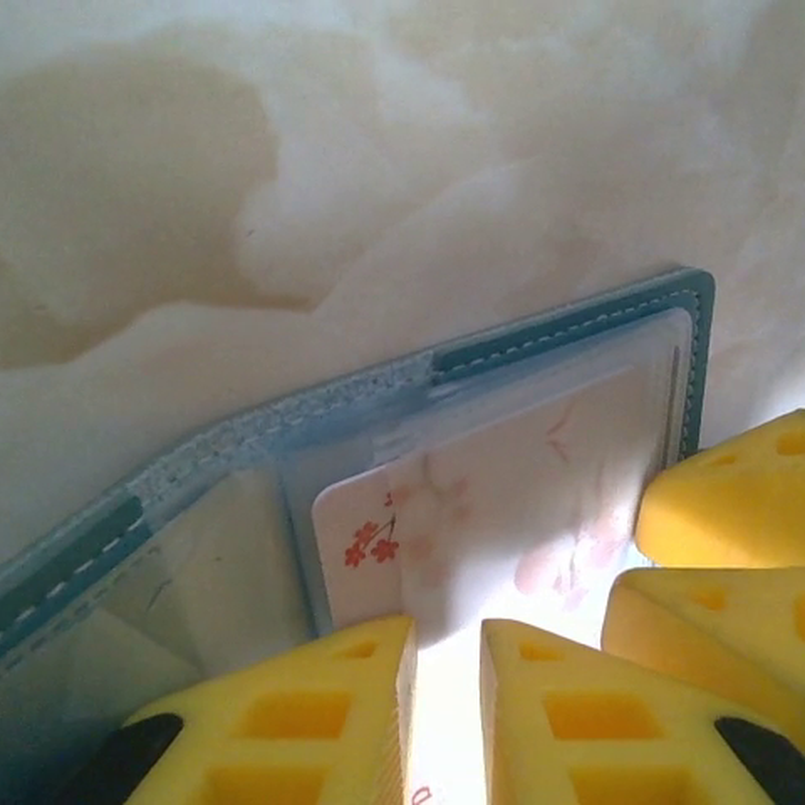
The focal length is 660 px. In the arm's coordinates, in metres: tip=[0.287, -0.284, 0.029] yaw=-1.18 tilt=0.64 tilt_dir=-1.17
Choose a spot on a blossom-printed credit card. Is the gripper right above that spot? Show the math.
Blossom-printed credit card: at (361, 537)
Where the gripper would land: (420, 621)
Offset right in the image ≈ -0.009 m
Offset up in the image ≈ 0.019 m
Image right, in the arm's axes = (cos(yaw), sin(yaw)) = (cos(-1.18), sin(-1.18)) = (0.381, -0.925)
Image up, in the arm's axes = (-sin(yaw), cos(yaw)) = (0.925, 0.381)
Move = offset right × image right + offset up × image up = -0.009 × (0.381, -0.925) + 0.019 × (0.925, 0.381) = (0.014, 0.016) m
Goal = tip + move = (0.287, -0.284) + (0.014, 0.016) = (0.301, -0.268) m
Distance to move = √(0.014² + 0.016²) = 0.021 m
Lined up (within 0.02 m)? 0.021 ≥ 0.02, so no
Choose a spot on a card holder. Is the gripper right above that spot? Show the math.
Card holder: at (571, 344)
Where the gripper would land: (420, 621)
Offset right in the image ≈ 0.032 m
Offset up in the image ≈ 0.036 m
Image right, in the arm's axes = (cos(yaw), sin(yaw)) = (cos(-1.18), sin(-1.18)) = (0.381, -0.925)
Image up, in the arm's axes = (-sin(yaw), cos(yaw)) = (0.925, 0.381)
Move = offset right × image right + offset up × image up = 0.032 × (0.381, -0.925) + 0.036 × (0.925, 0.381) = (0.045, -0.016) m
Goal = tip + move = (0.287, -0.284) + (0.045, -0.016) = (0.332, -0.300) m
Distance to move = √(0.045² + (-0.016)²) = 0.048 m
Lined up (within 0.02 m)? 0.048 ≥ 0.02, so no
